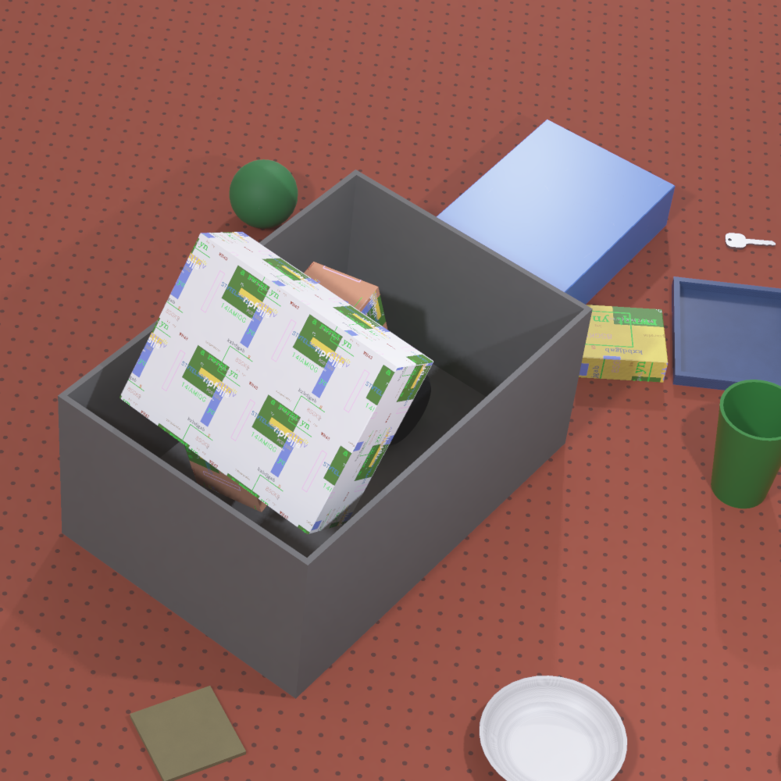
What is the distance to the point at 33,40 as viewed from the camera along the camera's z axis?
2.432 meters

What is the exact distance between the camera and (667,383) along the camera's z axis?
2.160 meters

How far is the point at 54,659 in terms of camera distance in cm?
188.3

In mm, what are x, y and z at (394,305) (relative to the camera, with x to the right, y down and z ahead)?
(3, -78, 2137)

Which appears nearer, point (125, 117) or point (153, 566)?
point (153, 566)

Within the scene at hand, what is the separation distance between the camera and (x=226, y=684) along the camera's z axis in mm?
1880

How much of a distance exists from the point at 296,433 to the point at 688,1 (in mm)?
994

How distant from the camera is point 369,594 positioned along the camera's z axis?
189.1cm

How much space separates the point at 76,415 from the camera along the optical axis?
1851 mm

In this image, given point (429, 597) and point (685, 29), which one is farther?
point (685, 29)

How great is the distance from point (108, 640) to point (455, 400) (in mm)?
412

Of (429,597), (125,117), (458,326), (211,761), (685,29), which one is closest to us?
(211,761)

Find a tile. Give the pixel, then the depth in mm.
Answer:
(187, 734), 1838 mm

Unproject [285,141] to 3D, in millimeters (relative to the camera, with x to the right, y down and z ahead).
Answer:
(-107, -252, 2353)

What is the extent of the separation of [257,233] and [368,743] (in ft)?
1.980

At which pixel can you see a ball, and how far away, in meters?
[263, 194], 2.212 meters

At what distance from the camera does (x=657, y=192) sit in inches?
89.15

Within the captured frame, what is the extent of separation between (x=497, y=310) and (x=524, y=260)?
5.81 inches

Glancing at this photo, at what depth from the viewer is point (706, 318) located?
2.221m
